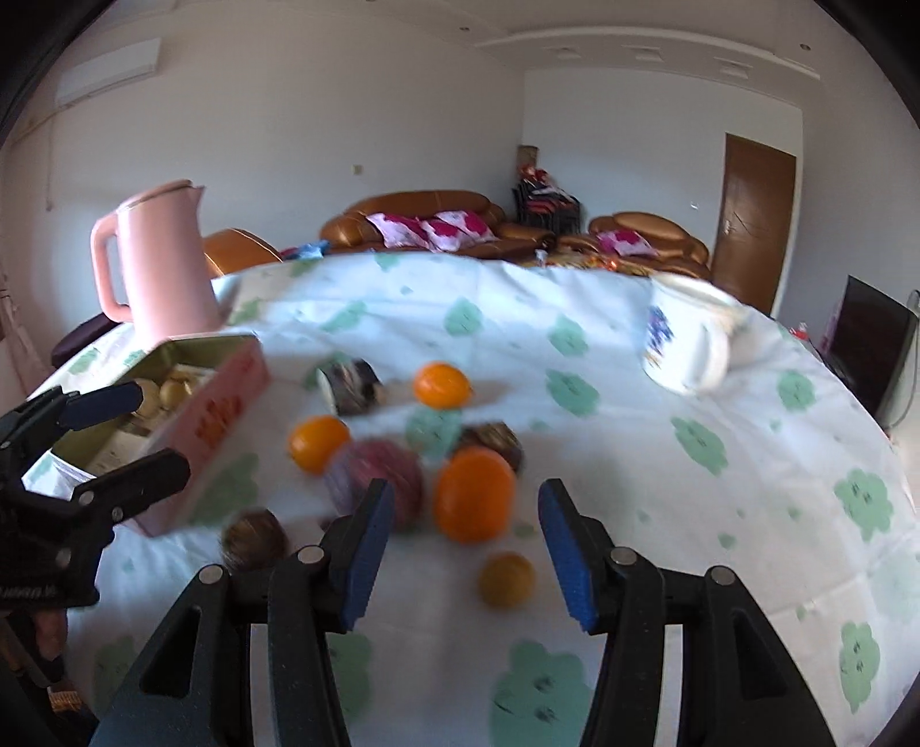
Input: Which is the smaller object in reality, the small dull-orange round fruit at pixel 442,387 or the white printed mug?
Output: The small dull-orange round fruit.
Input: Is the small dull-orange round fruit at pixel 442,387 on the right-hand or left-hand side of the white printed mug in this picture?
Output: Left.
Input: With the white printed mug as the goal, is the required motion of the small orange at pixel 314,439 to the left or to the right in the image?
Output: Right.
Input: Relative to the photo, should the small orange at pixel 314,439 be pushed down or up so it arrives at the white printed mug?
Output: Up.
